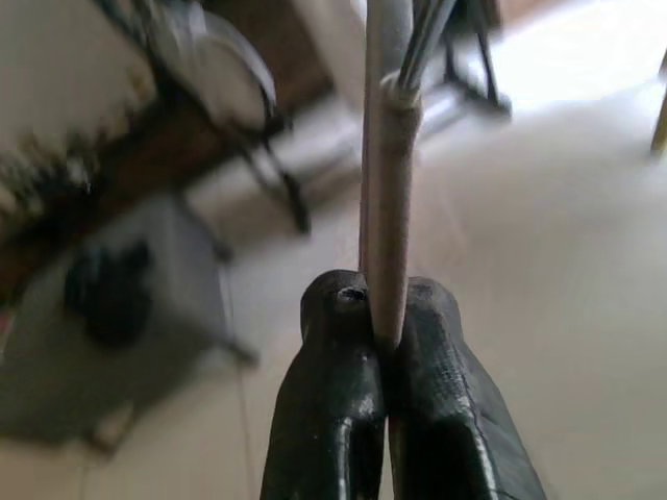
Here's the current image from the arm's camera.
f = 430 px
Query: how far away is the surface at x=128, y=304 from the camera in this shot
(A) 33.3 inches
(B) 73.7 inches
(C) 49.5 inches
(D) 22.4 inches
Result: (A)
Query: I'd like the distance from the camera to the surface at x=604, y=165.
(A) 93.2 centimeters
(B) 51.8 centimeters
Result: (A)
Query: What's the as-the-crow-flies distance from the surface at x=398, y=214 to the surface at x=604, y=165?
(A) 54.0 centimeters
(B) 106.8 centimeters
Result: (B)
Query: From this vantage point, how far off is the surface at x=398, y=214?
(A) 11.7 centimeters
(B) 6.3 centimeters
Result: (B)
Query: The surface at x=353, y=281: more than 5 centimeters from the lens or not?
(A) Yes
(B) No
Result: (A)
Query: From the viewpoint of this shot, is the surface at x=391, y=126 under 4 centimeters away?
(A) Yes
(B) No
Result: (B)
